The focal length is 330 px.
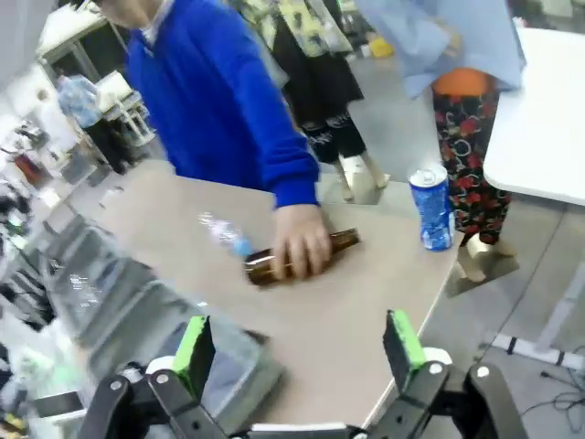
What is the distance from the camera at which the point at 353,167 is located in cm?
226.9

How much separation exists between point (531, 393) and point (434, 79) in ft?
3.661

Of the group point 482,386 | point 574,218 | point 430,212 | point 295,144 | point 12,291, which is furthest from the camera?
point 12,291

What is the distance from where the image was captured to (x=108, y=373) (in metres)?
0.477

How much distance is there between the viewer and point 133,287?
23.61 inches

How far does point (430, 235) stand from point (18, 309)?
2764mm

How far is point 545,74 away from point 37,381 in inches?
73.44

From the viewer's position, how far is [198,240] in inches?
28.76

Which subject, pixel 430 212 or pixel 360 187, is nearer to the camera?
pixel 430 212

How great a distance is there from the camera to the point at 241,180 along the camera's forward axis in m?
0.960

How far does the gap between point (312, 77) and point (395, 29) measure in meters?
1.010

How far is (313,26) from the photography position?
53.49 inches

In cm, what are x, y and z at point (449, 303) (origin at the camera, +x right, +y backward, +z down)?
(68.3, -129.8, 33.4)

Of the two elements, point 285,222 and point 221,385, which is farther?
point 285,222

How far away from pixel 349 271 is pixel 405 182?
1.635 metres

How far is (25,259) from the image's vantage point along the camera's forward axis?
1773mm

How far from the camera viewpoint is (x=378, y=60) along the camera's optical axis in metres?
3.817

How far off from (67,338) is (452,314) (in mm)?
1490

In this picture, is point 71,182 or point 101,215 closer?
point 101,215

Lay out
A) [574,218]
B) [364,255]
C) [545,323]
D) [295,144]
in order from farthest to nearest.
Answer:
1. [574,218]
2. [545,323]
3. [295,144]
4. [364,255]

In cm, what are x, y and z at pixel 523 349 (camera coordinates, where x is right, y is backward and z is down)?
(86.5, -95.6, 46.2)

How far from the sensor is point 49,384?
29.63 inches

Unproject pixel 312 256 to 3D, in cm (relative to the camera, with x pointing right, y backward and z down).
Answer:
(3.1, -51.2, 4.7)
